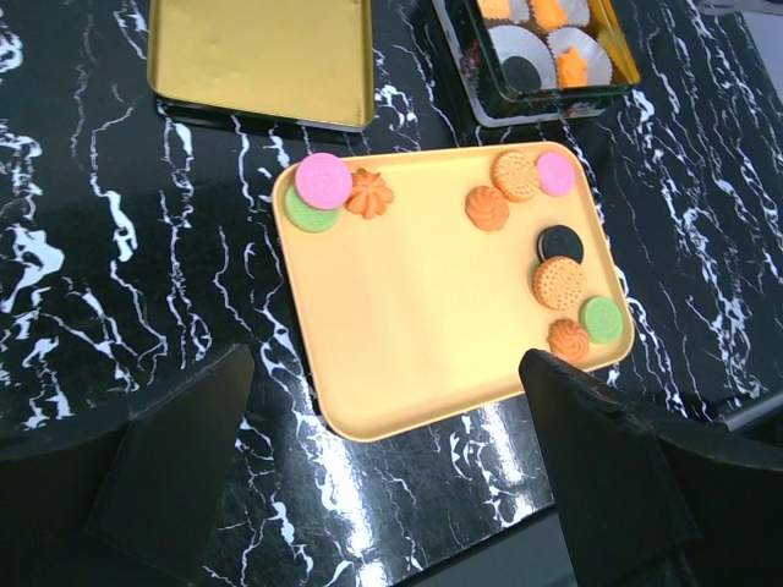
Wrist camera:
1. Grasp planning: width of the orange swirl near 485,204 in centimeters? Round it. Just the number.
4
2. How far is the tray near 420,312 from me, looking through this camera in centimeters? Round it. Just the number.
39
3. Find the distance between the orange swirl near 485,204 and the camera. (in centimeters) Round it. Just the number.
42
